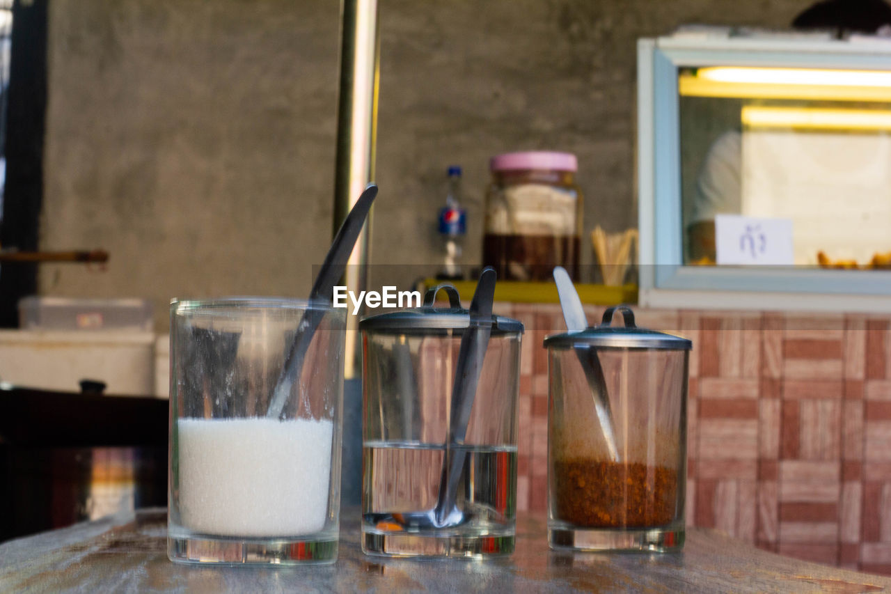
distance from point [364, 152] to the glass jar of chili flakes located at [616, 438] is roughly 32.8cm
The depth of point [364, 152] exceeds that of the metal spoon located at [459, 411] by 30.0cm.
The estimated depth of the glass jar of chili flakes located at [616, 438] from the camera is 65.7cm.
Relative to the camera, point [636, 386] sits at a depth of 66.1cm.
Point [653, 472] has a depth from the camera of 65.5cm.
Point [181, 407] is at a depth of 60.7cm.
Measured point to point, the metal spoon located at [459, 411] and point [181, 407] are 11.9cm apart.
